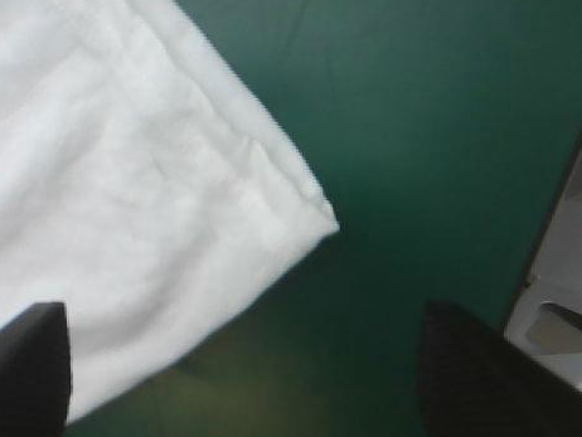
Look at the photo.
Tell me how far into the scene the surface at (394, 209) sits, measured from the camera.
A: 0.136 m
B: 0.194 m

B

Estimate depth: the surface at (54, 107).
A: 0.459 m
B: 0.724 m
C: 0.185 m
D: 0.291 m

C

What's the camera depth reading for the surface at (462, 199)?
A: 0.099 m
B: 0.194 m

B

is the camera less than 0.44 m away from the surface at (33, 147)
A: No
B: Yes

B

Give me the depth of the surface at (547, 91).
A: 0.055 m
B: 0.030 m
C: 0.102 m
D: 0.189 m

D

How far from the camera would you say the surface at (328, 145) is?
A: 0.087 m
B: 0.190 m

B

